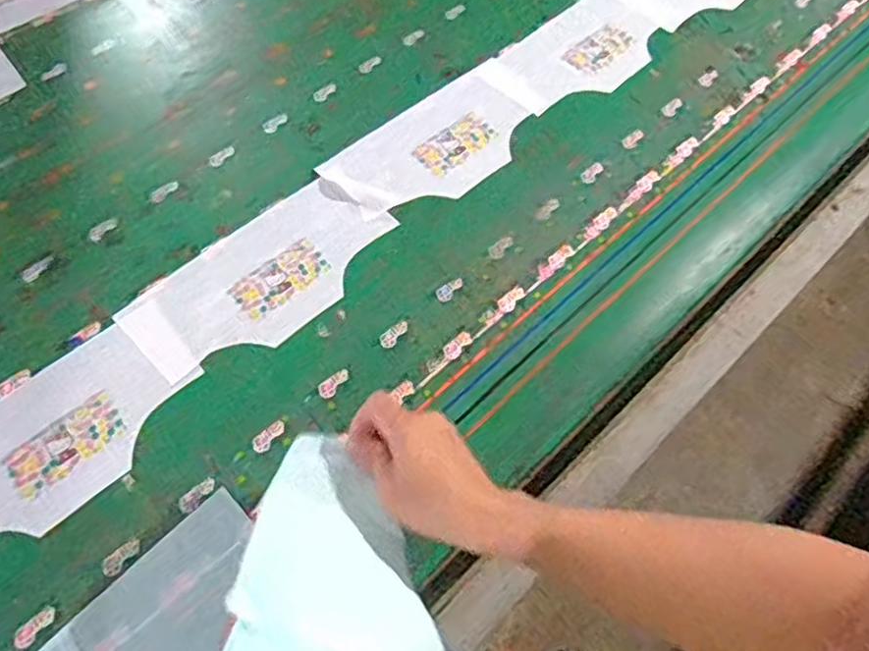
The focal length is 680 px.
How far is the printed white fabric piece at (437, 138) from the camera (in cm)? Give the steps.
Edges: (333, 193), (515, 80)
Physical size ~ 25.7 cm
Size in pixels = sqrt((515 - 333)**2 + (193 - 80)**2) = 214 px
Depth = focal length * physical size / size in pixels = 680 * 25.7 / 214 = 81.7 cm
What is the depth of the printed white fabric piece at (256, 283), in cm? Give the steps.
Edges: (157, 371), (388, 212)
Physical size ~ 29.4 cm
Size in pixels = sqrt((388 - 157)**2 + (371 - 212)**2) = 280 px
Depth = focal length * physical size / size in pixels = 680 * 29.4 / 280 = 71.4 cm
